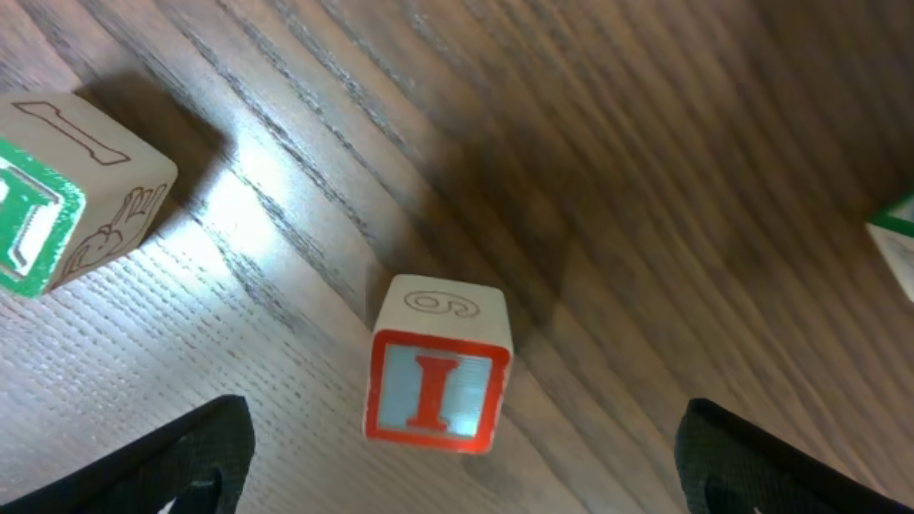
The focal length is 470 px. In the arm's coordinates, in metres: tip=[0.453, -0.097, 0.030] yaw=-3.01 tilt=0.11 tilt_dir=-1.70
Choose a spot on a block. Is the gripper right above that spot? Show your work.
Block: at (87, 179)
Spot straight below the gripper: (455, 399)
Offset right in the image: about -0.071 m
Offset up in the image: about 0.048 m
Image right, in the arm's axes = (cos(yaw), sin(yaw)) = (cos(-3.01), sin(-3.01)) = (-0.991, -0.131)
Image up, in the arm's axes = (-sin(yaw), cos(yaw)) = (0.131, -0.991)
Move = offset right * image right + offset up * image up = -0.071 * (-0.991, -0.131) + 0.048 * (0.131, -0.991) = (0.077, -0.038) m
Goal = tip + move = (0.453, -0.097) + (0.077, -0.038) = (0.530, -0.135) m
Distance to move = sqrt(0.077^2 + (-0.038)^2) = 0.086 m
Lined up (within 0.02 m)? 0.086 >= 0.02, so no
